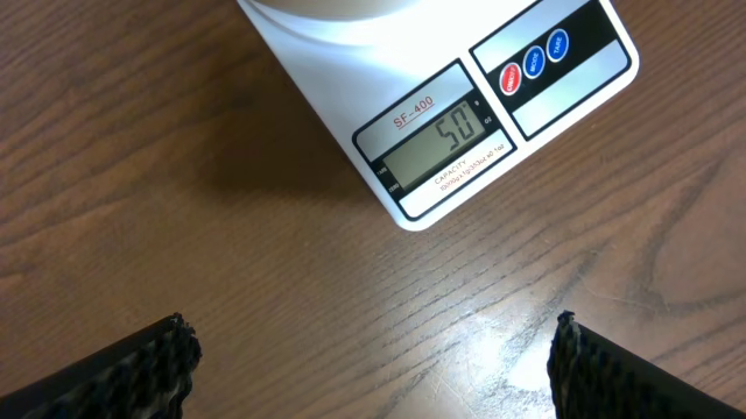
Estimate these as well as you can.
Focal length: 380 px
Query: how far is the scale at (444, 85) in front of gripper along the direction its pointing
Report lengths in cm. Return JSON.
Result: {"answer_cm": 12.8}
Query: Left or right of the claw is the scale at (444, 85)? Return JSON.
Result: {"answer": "right"}
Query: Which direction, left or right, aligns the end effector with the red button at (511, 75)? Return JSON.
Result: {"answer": "right"}
